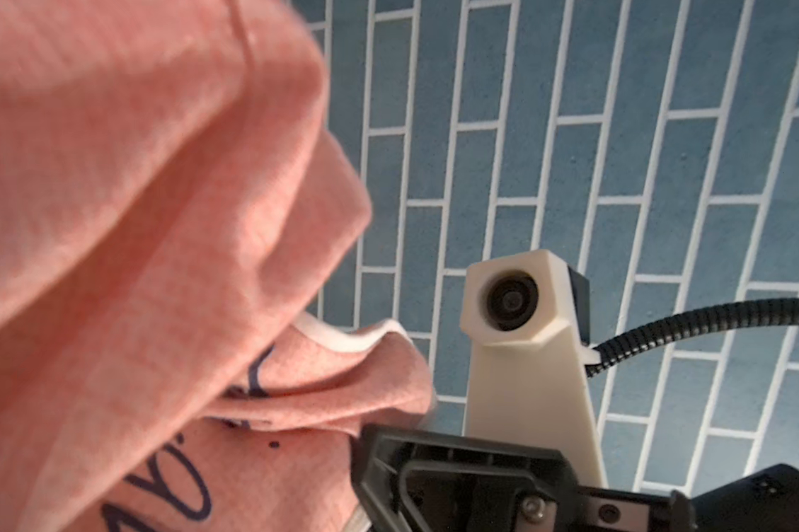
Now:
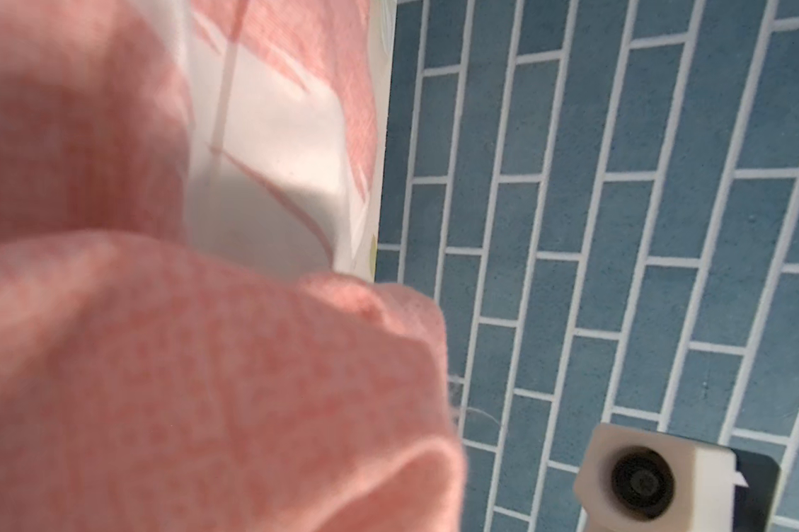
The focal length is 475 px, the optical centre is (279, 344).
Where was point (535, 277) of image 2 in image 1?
[407, 224]
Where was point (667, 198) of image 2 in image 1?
[508, 144]
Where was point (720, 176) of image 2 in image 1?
[547, 123]
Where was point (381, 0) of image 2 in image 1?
out of view
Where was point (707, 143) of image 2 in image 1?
[535, 94]
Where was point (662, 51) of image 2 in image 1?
[494, 12]
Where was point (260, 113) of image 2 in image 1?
out of view
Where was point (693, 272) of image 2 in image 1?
[532, 209]
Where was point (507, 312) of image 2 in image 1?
[386, 260]
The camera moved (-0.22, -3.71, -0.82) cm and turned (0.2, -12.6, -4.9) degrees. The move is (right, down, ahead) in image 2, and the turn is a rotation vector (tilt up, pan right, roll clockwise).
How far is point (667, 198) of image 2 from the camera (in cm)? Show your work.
Same point in image 1: (508, 144)
Lens distortion: small, but non-square pixels can throw off triangulation
Depth by eye ≈ 39.2 cm
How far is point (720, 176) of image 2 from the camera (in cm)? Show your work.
Same point in image 1: (547, 123)
Lens distortion: small, but non-square pixels can throw off triangulation
Depth by eye ≈ 37.4 cm
